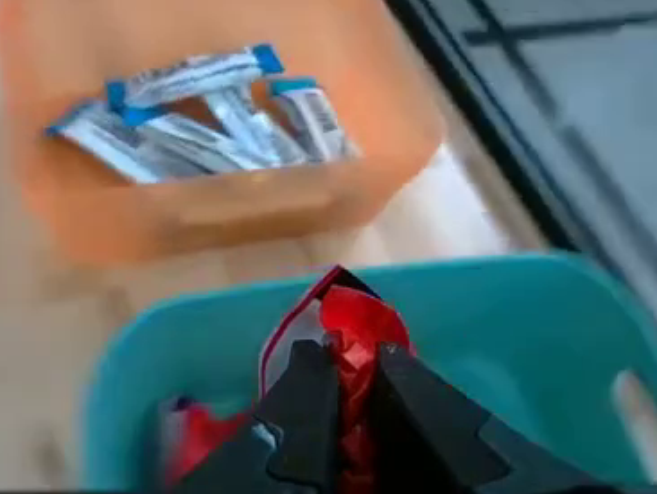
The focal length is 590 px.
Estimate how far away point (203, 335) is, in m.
0.20
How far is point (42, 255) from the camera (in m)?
0.27
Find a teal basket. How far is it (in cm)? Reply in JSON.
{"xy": [530, 329], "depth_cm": 26.0}
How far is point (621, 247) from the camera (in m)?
1.54
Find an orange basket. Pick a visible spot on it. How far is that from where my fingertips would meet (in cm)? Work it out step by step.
Where the fingertips would meet: pixel (363, 374), depth ≈ 10.9 cm
Orange basket: pixel (106, 26), depth ≈ 29.5 cm
Forward = object depth − fingertip depth = 29.5 − 10.9 = 18.6 cm
Right of the fingertips ≈ -11.1 cm
Down from the fingertips ≈ -14.4 cm
Distance = √(forward² + right² + down²) = √(18.6² + (-11.1)² + (-14.4)²) = 26.0 cm
